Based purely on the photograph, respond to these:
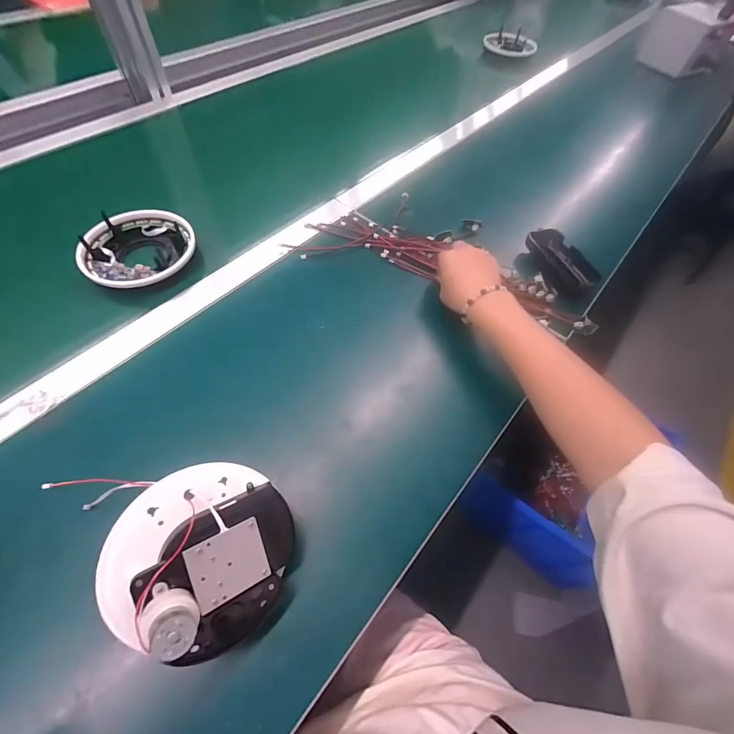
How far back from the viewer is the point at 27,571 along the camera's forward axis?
294 mm

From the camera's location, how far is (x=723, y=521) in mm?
201

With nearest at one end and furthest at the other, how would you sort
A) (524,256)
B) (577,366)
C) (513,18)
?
1. (577,366)
2. (524,256)
3. (513,18)

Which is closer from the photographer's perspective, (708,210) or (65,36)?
(65,36)

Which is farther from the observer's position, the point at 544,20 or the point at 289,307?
the point at 544,20

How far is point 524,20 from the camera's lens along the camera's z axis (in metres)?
1.29

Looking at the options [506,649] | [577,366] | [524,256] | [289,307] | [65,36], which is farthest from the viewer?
[65,36]

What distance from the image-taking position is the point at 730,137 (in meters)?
1.25

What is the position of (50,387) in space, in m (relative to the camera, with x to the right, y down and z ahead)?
(-0.320, 0.021, 0.362)

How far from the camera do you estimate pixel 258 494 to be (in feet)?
0.91

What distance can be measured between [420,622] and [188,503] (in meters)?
0.35

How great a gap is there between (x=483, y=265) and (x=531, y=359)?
0.12m

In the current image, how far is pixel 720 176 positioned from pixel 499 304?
1.64 meters

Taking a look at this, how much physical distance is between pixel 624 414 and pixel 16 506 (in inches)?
19.49

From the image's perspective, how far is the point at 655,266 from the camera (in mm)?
1605

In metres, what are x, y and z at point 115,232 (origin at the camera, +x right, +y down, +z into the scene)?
(-0.328, -0.175, 0.469)

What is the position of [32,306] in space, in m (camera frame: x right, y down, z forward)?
(-0.702, -0.127, 0.754)

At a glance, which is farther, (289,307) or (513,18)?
(513,18)

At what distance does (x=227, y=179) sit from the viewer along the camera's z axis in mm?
1024

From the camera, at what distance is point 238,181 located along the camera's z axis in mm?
1063

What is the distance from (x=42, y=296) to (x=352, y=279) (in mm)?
721

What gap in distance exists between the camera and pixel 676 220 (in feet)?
4.71

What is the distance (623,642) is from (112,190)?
3.317ft
